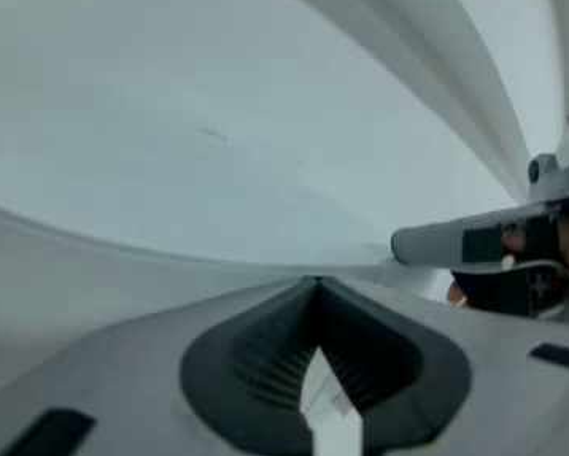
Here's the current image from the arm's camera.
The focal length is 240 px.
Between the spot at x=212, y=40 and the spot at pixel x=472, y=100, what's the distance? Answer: 0.903 m
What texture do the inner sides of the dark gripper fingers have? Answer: Ridged, with fine parallel lines
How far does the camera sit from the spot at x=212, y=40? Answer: 0.290 m
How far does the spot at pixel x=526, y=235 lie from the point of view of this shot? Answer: 0.094 m
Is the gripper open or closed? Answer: Partly open, tips close together
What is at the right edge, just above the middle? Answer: A grey, rounded device with a hand near it
